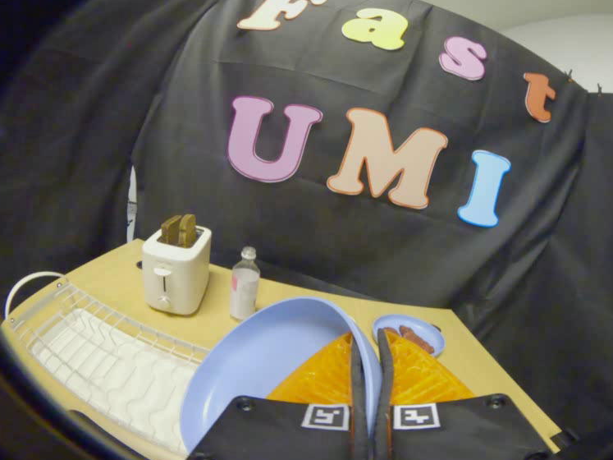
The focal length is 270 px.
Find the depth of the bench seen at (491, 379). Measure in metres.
About 0.432 m.
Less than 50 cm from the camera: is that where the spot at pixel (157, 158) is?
Nope.
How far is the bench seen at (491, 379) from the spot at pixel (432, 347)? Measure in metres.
About 0.188 m.
